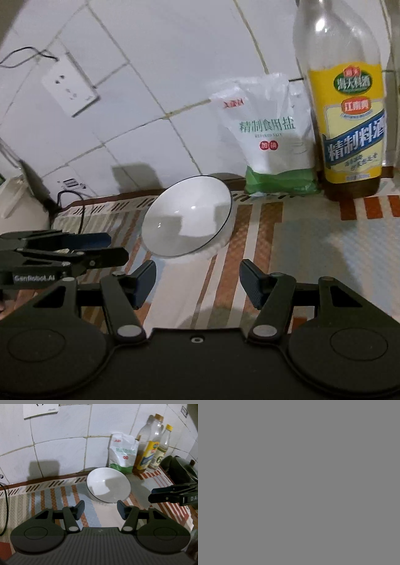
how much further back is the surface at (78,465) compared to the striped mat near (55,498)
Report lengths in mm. 67
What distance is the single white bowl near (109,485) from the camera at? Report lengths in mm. 281
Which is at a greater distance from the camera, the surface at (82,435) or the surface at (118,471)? surface at (118,471)
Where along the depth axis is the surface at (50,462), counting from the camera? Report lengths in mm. 247
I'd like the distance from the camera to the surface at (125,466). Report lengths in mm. 313
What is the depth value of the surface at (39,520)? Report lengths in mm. 62
